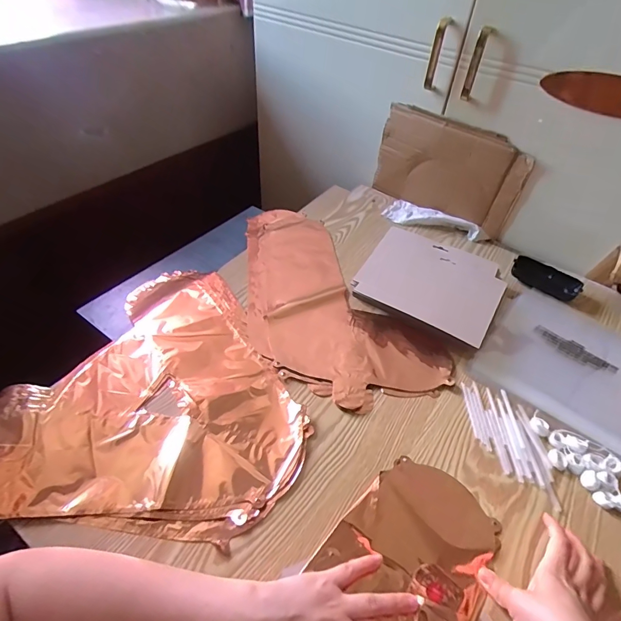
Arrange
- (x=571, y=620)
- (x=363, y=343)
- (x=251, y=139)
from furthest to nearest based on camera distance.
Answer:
(x=251, y=139), (x=363, y=343), (x=571, y=620)

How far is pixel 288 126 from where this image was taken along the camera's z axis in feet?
3.508

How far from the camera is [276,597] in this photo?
33.2 cm

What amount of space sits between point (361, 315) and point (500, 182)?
37.1 cm

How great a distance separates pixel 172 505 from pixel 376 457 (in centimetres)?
22.8

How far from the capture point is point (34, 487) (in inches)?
16.08

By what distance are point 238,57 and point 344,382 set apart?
1228 millimetres

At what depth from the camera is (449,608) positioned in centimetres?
36.4

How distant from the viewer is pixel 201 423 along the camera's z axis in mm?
473

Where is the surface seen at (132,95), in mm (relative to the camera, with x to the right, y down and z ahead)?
(-475, -572, 1051)

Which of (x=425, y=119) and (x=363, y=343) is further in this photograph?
(x=425, y=119)

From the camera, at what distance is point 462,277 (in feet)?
2.105

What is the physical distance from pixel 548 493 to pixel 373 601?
9.30 inches

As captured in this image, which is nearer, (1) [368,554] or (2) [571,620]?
(2) [571,620]

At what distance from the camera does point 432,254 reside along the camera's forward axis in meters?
0.670

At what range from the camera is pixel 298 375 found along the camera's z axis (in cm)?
53.2

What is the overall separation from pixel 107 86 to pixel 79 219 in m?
0.525

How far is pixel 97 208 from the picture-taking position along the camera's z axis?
690mm

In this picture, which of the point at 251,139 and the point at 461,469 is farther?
the point at 251,139

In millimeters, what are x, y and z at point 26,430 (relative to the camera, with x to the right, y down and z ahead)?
(-327, 138, 453)

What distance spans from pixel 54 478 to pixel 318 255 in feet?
1.630

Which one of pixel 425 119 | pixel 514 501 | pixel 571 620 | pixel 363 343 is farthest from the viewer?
pixel 425 119

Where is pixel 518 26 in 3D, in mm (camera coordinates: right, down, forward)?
(565, -768, 1068)
